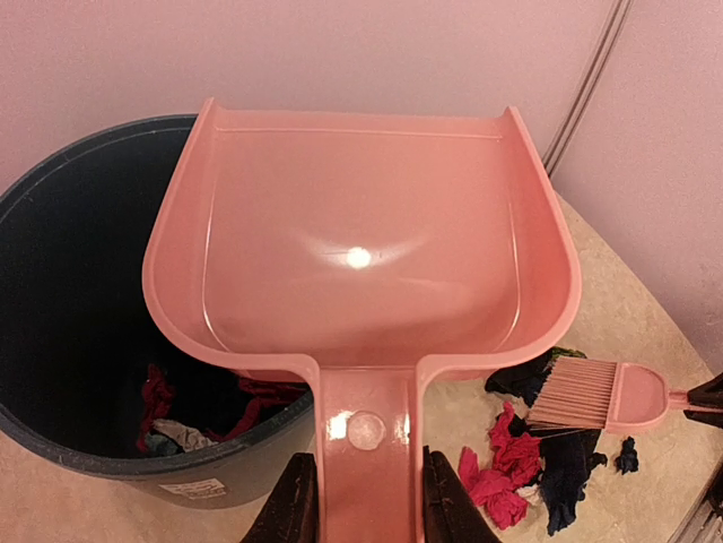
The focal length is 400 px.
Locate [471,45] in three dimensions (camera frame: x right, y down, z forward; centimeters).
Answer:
(17.7, -36.7, 56.1)

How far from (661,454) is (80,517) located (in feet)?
2.412

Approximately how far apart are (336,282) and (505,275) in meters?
0.063

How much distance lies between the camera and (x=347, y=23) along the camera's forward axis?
456 millimetres

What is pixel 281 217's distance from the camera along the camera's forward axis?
0.491ft

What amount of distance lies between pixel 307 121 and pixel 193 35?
34.8cm

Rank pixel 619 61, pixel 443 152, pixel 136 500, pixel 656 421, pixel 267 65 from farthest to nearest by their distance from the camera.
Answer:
pixel 619 61 > pixel 267 65 > pixel 136 500 > pixel 656 421 > pixel 443 152

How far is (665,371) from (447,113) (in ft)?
1.954

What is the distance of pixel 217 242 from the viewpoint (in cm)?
14.5

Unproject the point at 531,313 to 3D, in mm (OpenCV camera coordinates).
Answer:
(58, 14, 129)

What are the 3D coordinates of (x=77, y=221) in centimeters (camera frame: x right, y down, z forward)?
(-21.1, -3.8, 24.2)

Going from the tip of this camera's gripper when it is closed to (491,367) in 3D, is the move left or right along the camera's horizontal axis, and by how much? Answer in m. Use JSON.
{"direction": "right", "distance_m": 0.031}

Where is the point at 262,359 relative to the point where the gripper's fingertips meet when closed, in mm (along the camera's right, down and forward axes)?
(-25, -30, -3)

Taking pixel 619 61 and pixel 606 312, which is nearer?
pixel 606 312

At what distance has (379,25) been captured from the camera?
477mm

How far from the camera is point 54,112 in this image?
1.154 ft

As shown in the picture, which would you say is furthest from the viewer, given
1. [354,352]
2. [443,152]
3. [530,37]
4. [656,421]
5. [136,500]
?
[530,37]

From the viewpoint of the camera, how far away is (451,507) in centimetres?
6.5

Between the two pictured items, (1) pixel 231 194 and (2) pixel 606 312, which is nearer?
(1) pixel 231 194

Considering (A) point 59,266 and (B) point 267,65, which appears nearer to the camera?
(A) point 59,266

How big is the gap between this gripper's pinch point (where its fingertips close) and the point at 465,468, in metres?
0.357

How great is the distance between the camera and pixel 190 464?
0.116 metres

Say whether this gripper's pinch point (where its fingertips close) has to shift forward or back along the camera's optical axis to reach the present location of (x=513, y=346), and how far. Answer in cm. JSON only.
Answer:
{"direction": "forward", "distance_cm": 2.6}

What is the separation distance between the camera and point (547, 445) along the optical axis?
1.329 ft

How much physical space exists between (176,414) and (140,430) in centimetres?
4.6

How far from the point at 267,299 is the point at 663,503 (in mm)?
595

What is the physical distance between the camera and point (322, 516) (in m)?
0.070
